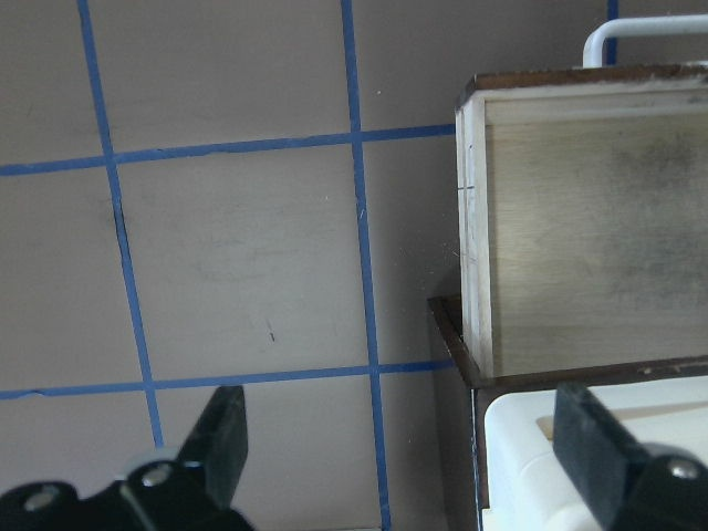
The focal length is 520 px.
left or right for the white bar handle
right
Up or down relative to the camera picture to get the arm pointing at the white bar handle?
up
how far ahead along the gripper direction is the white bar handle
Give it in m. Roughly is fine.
0.22
